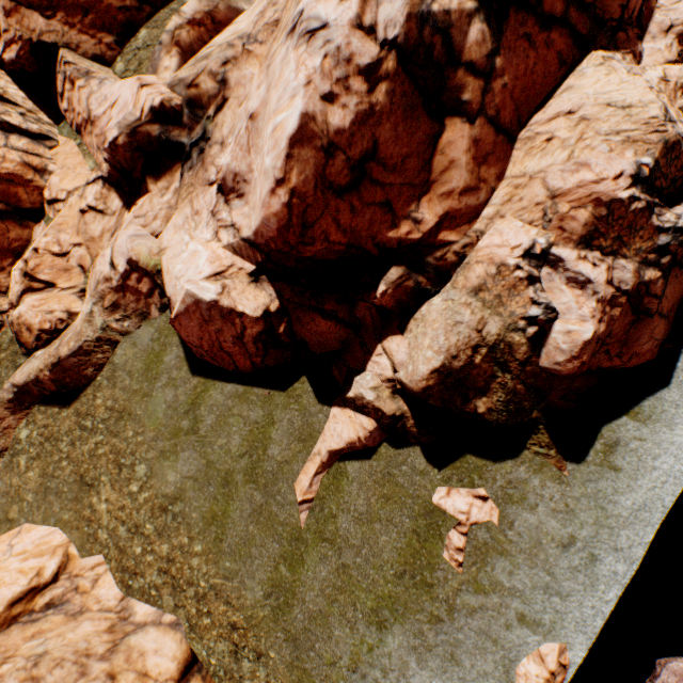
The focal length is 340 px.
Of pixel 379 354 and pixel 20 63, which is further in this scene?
pixel 20 63

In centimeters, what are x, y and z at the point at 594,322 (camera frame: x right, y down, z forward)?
(569, -42, 766)

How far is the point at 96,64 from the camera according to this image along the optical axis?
21.0 metres

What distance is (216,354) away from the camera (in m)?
12.8

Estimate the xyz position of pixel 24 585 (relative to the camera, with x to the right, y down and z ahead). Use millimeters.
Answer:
(-11476, 8814, 12344)

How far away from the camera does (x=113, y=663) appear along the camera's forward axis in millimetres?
10258

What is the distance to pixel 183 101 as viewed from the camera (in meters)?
14.7

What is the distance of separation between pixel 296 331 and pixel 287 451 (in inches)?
160

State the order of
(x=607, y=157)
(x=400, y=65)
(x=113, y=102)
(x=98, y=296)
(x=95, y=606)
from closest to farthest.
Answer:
(x=607, y=157)
(x=400, y=65)
(x=95, y=606)
(x=98, y=296)
(x=113, y=102)

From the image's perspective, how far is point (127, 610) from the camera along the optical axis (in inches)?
470

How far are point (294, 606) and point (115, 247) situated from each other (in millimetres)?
15510

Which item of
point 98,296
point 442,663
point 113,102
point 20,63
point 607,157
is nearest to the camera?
point 607,157

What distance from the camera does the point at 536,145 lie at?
8.84 meters

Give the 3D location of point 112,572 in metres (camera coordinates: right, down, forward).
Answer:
(-8.58, 8.66, 12.80)

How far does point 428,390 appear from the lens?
349 inches

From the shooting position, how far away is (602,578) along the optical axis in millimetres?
8461

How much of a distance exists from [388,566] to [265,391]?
670 cm

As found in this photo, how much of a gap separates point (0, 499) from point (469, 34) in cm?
2497

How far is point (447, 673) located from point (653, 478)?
24.0 ft

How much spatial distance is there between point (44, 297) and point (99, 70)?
14.6 meters

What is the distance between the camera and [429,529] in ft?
31.8

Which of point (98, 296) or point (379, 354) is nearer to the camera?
point (379, 354)

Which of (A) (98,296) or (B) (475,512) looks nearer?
(B) (475,512)
